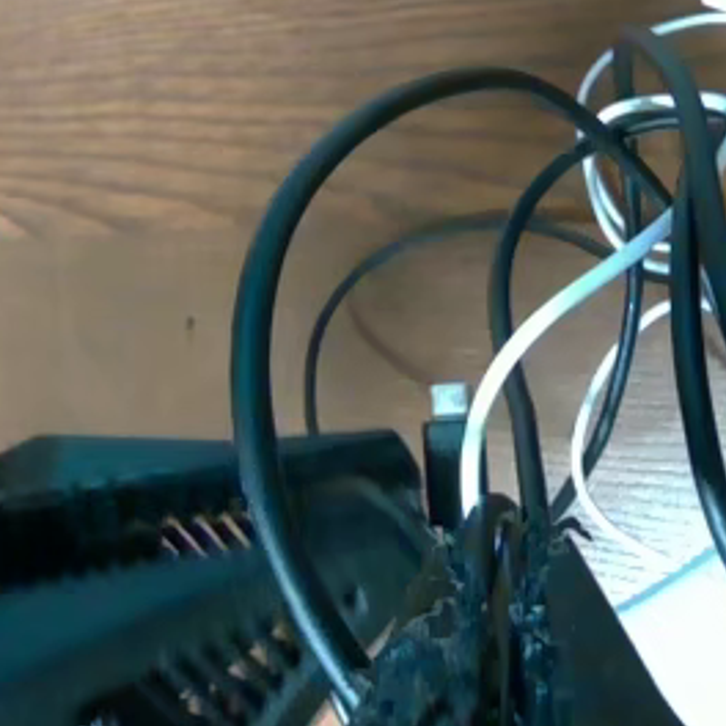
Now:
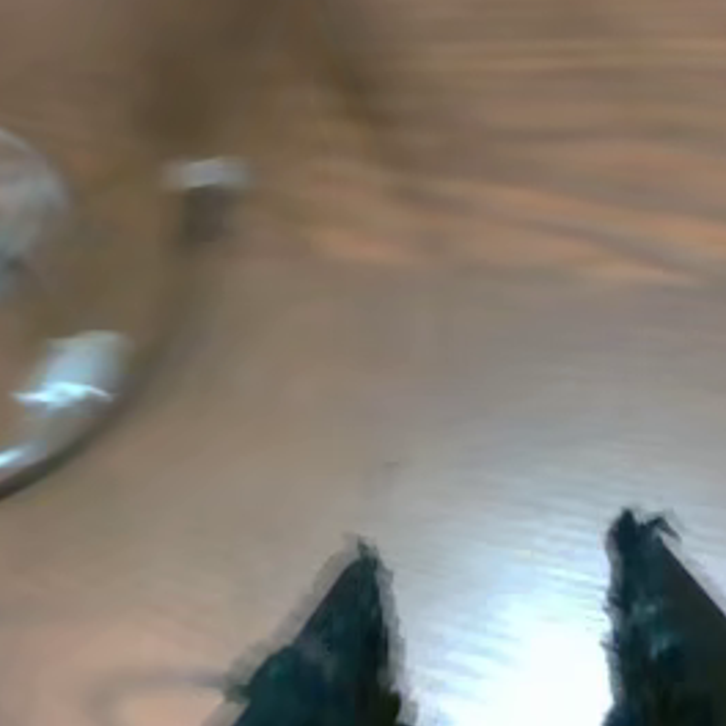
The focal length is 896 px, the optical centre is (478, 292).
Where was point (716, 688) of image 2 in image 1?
on the gripper
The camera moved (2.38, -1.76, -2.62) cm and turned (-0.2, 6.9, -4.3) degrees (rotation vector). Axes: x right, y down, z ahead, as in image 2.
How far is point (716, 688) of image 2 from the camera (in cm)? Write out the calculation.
In image 1: it moves with the camera, so can't triangulate
Depth ≈ 6.2 cm
